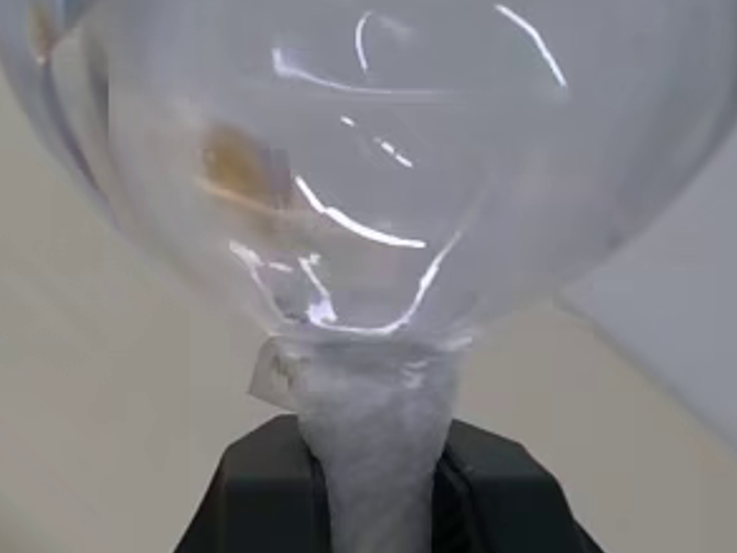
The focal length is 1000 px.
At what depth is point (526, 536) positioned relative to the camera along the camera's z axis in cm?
7.4

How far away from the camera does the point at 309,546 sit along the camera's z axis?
0.070 meters

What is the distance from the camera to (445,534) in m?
0.080

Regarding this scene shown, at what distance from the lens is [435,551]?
8.2 centimetres

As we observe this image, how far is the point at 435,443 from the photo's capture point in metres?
0.084

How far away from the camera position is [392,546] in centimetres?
8.2

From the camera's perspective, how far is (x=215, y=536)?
0.071 meters

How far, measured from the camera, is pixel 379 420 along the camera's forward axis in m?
0.082
